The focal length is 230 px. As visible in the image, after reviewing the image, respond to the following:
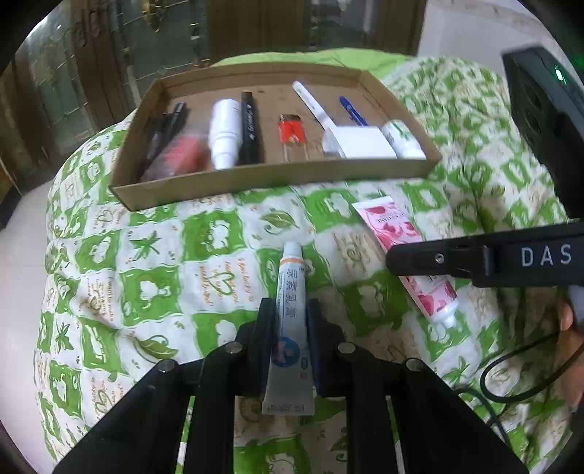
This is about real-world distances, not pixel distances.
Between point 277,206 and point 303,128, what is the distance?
9.9 centimetres

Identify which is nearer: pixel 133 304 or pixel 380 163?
pixel 133 304

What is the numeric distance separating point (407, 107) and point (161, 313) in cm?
37.0

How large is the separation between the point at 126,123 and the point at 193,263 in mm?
228

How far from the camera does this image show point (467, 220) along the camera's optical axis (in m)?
0.166

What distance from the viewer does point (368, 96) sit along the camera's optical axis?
0.263m

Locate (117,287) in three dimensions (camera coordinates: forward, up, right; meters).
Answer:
(0.112, -0.027, -0.111)

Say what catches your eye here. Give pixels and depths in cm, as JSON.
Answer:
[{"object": "white charger block", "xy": [359, 142], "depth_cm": 17.4}, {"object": "quilt", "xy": [153, 262], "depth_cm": 12.7}, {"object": "shallow cardboard box", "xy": [256, 182], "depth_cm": 16.3}, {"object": "grey-blue ointment tube", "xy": [291, 292], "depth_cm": 11.8}, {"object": "black marker", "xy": [250, 127], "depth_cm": 18.2}, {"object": "white bottle", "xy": [223, 133], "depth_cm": 16.2}]

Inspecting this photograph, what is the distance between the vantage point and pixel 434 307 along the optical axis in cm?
10.8

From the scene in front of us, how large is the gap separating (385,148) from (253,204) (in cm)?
12.9

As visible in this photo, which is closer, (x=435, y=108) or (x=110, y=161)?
(x=110, y=161)

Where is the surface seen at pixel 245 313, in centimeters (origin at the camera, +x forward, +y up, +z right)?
(12.1, -3.8, -2.5)

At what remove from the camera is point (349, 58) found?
0.976ft

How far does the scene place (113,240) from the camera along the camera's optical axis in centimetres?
13.0

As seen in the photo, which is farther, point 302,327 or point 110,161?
point 110,161

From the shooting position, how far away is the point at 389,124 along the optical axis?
19.6 centimetres

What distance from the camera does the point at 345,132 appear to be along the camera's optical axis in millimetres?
177

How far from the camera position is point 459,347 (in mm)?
113
